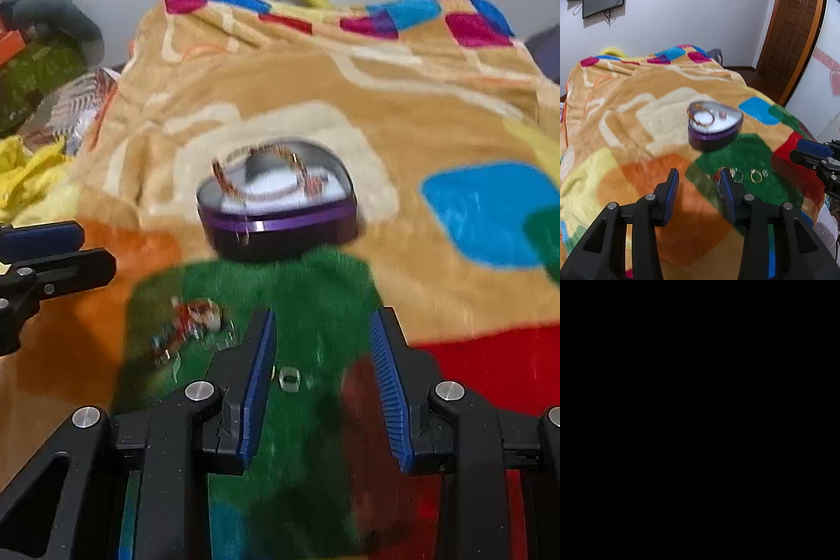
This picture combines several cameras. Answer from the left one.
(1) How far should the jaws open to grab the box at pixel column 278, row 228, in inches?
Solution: The box at pixel column 278, row 228 is roughly 3.8 in across.
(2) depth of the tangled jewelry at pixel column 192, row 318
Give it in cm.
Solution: The tangled jewelry at pixel column 192, row 318 appears at a camera distance of 20.7 cm.
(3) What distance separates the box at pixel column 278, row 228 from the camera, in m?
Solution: The distance between the lens and the box at pixel column 278, row 228 is 0.215 m.
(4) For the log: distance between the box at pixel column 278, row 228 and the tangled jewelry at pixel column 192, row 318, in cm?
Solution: The estimated distance from the tangled jewelry at pixel column 192, row 318 to the box at pixel column 278, row 228 is 7.3 cm.
